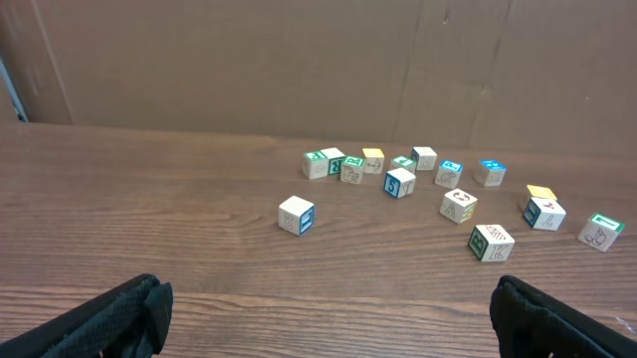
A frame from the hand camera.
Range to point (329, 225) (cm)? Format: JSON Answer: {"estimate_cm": 39.5}
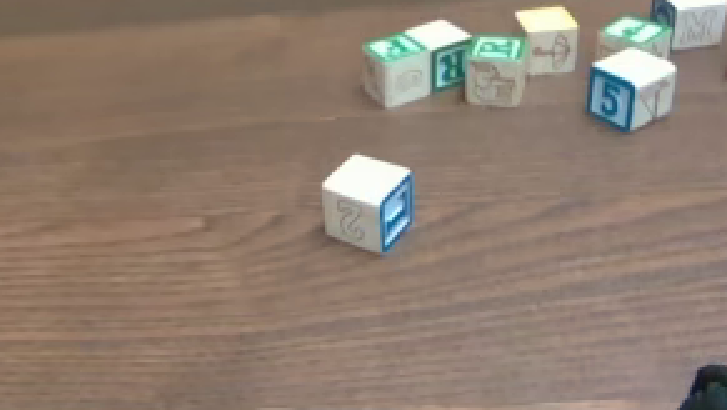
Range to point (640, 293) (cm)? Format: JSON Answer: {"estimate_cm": 34.9}
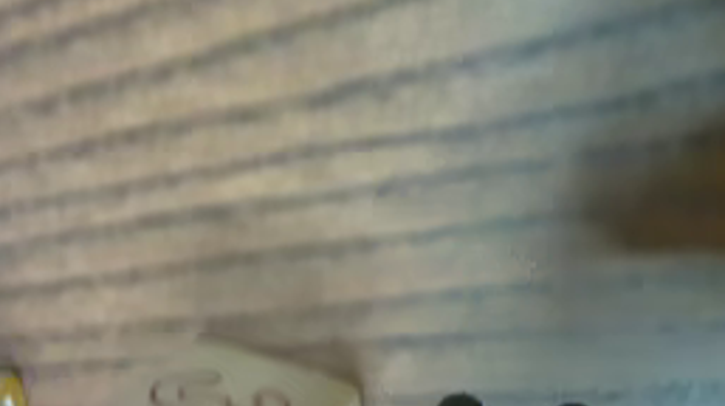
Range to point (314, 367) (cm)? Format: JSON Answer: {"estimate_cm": 14.4}
